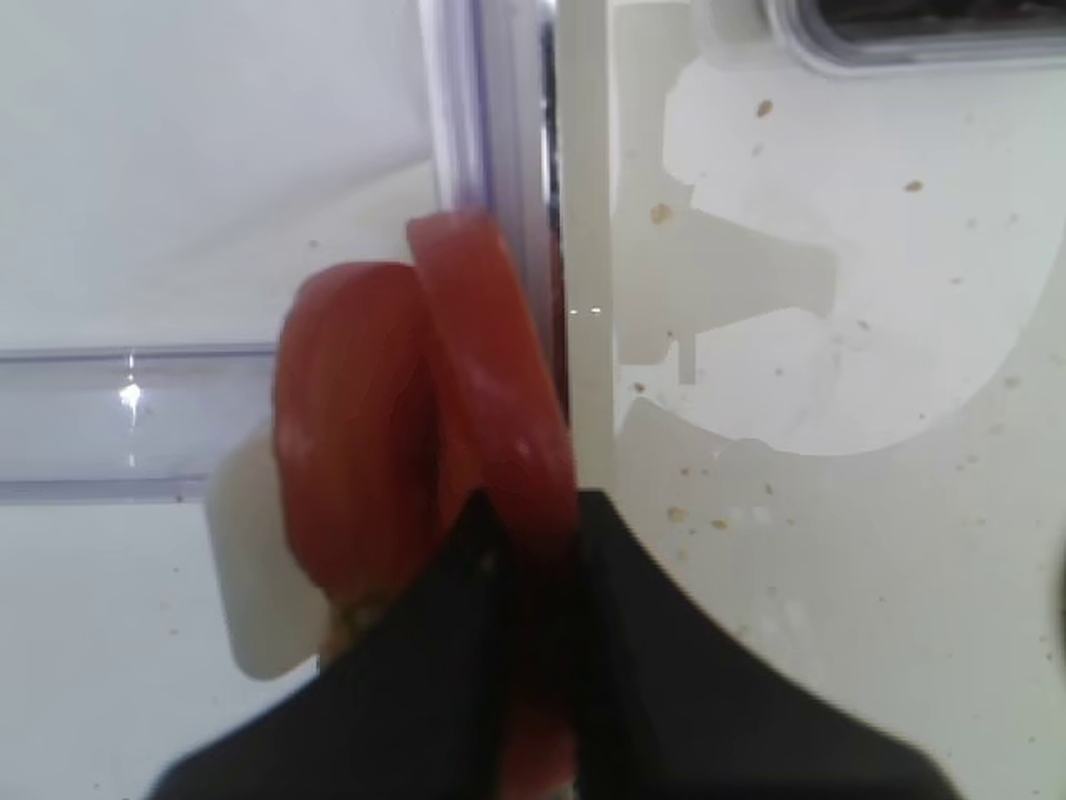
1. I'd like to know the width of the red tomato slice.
Approximately 1.2 cm.
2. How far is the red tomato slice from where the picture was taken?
Approximately 10.2 cm.
